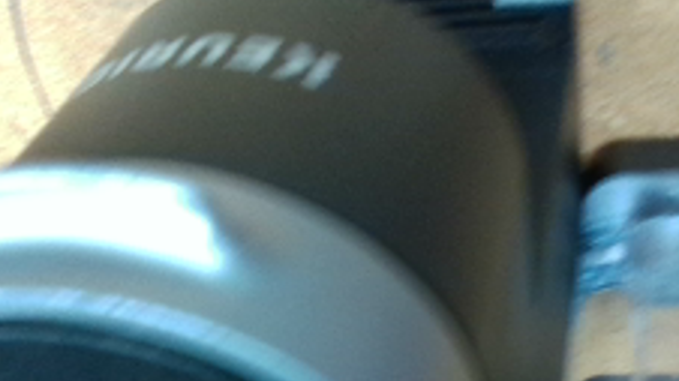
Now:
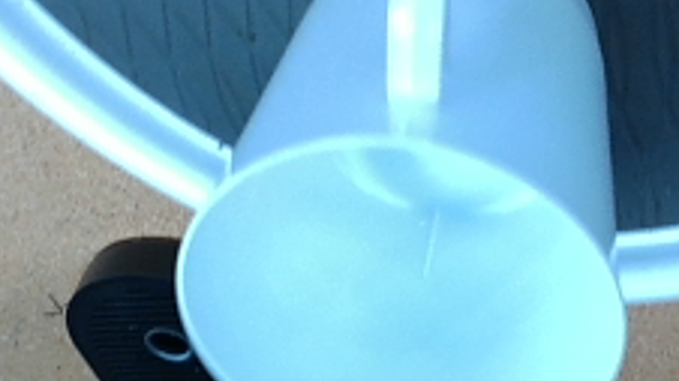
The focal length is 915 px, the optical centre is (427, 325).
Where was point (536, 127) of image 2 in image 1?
out of view
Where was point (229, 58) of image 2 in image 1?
out of view
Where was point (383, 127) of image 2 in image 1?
out of view
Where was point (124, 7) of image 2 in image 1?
out of view
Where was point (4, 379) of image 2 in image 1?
hidden
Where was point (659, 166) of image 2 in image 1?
out of view
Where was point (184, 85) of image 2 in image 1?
out of view
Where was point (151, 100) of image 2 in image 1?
out of view
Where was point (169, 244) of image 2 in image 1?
out of view
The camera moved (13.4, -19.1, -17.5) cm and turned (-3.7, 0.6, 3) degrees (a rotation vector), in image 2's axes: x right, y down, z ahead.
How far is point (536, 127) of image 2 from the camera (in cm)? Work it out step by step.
Match in image 1: out of view, so can't triangulate
Depth ≈ 13.7 cm
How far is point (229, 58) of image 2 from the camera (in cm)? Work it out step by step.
Match in image 1: out of view, so can't triangulate
Depth ≈ 21.3 cm
